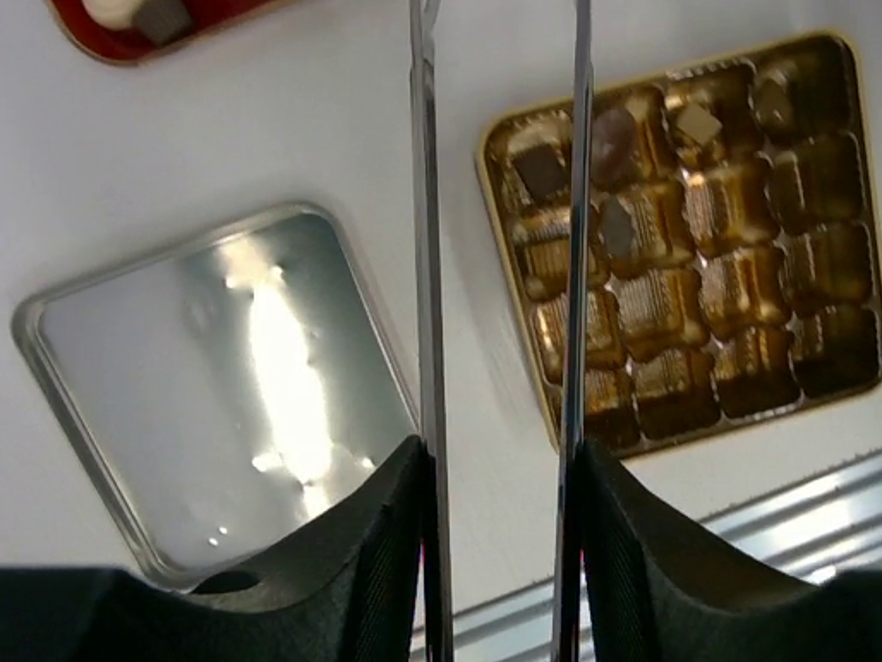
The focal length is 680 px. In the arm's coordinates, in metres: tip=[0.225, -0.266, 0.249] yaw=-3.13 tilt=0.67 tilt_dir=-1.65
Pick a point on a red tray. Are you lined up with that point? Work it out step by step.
Red tray: at (241, 6)
Where the gripper would land if lowered vertically: (474, 318)
Offset right in the image ≈ -0.114 m
Offset up in the image ≈ 0.157 m
Image right, in the arm's axes = (cos(yaw), sin(yaw)) = (cos(-3.13), sin(-3.13)) = (-1.000, -0.012)
Image up, in the arm's axes = (-sin(yaw), cos(yaw)) = (0.012, -1.000)
Move = offset right · image right + offset up · image up = -0.114 · (-1.000, -0.012) + 0.157 · (0.012, -1.000) = (0.116, -0.156) m
Target = tip + move = (0.225, -0.266) + (0.116, -0.156) = (0.341, -0.422) m
Length of the move = √(0.116² + (-0.156)²) = 0.194 m
Lined up (within 0.02 m)? 0.194 ≥ 0.02, so no
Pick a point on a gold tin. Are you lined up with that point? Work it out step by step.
Gold tin: at (858, 218)
Where the gripper would land if lowered vertically: (474, 318)
Offset right in the image ≈ 0.187 m
Offset up in the image ≈ 0.056 m
Image right, in the arm's axes = (cos(yaw), sin(yaw)) = (cos(-3.13), sin(-3.13)) = (-1.000, -0.012)
Image up, in the arm's axes = (-sin(yaw), cos(yaw)) = (0.012, -1.000)
Move = offset right · image right + offset up · image up = 0.187 · (-1.000, -0.012) + 0.056 · (0.012, -1.000) = (-0.186, -0.058) m
Target = tip + move = (0.225, -0.266) + (-0.186, -0.058) = (0.039, -0.324) m
Length of the move = √((-0.186)² + (-0.058)²) = 0.195 m
Lined up (within 0.02 m)? 0.195 ≥ 0.02, so no
